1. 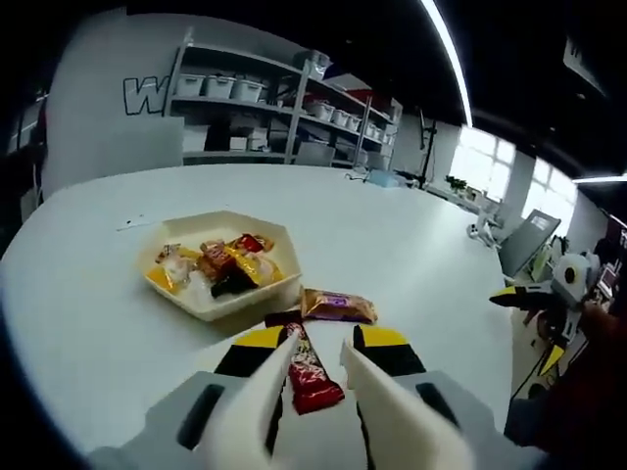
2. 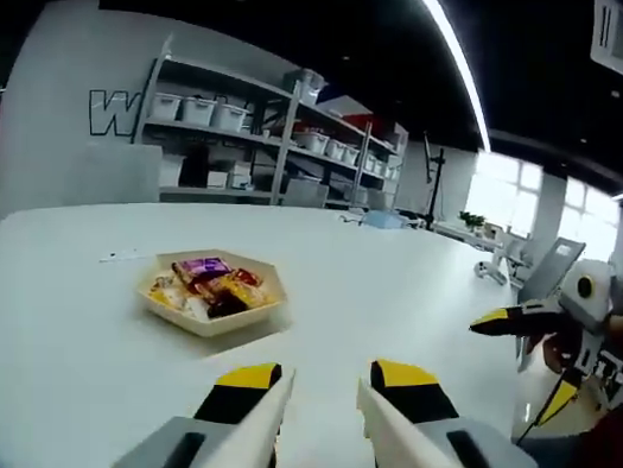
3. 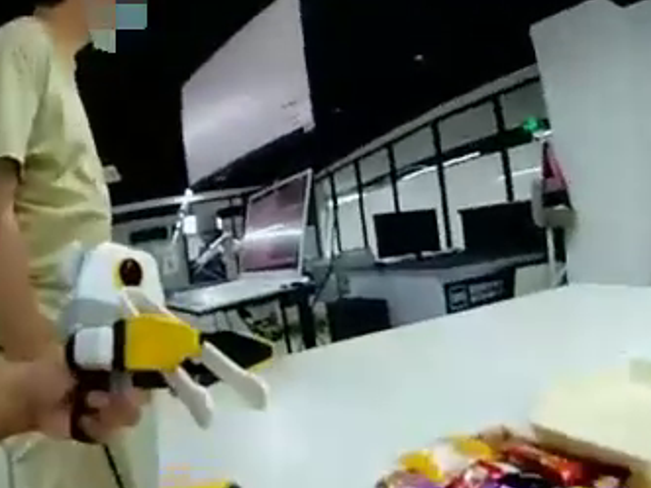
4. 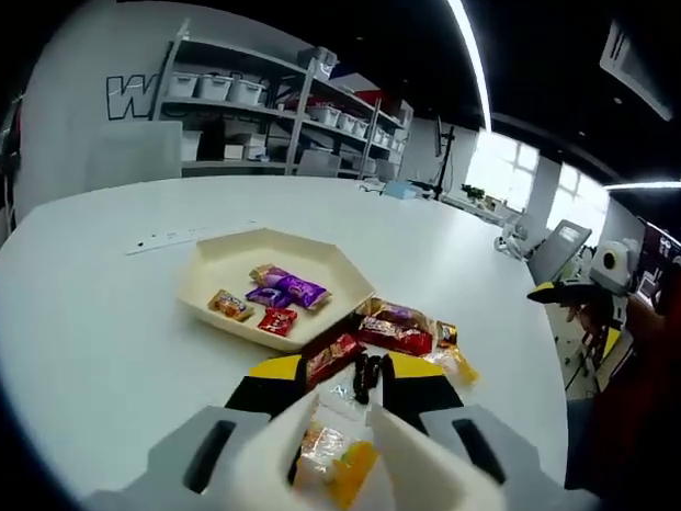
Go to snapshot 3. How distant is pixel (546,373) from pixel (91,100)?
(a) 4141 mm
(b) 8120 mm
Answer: (a)
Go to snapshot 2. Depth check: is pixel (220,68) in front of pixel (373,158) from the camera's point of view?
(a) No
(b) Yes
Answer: (b)
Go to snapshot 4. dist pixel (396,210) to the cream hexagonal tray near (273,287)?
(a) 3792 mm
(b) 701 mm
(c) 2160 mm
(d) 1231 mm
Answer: (b)
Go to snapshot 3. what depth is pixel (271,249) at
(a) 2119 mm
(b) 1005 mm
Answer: (b)
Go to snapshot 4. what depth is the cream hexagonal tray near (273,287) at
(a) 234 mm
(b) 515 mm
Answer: (a)
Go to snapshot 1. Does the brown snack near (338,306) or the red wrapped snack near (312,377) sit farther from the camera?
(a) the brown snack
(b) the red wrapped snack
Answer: (a)
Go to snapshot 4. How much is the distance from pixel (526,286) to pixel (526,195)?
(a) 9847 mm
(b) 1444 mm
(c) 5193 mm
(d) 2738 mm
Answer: (c)
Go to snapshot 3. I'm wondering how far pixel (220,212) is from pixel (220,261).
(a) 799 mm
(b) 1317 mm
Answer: (a)
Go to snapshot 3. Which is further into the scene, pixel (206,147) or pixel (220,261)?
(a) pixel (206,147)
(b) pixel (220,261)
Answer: (b)
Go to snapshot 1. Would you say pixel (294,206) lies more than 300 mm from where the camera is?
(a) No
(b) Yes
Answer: (b)
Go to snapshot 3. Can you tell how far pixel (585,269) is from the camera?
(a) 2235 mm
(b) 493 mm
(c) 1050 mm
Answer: (a)
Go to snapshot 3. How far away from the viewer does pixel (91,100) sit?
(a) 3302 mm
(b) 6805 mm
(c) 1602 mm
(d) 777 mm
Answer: (a)
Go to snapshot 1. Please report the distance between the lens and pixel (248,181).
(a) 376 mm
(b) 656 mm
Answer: (b)
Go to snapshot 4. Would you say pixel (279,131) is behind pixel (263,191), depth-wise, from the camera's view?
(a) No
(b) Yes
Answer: (b)
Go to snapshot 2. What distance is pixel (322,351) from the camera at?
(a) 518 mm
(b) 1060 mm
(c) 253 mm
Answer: (c)
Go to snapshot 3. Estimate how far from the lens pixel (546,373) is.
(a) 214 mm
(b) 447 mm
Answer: (b)
